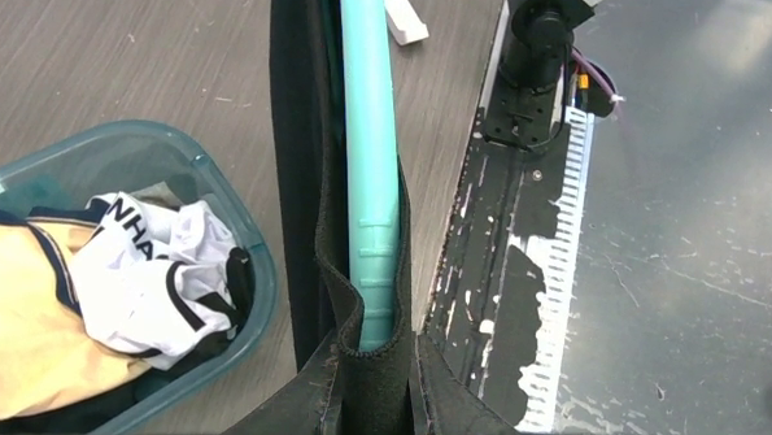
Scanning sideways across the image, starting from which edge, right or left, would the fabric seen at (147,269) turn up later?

Right

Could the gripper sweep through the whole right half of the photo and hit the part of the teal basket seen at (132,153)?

No

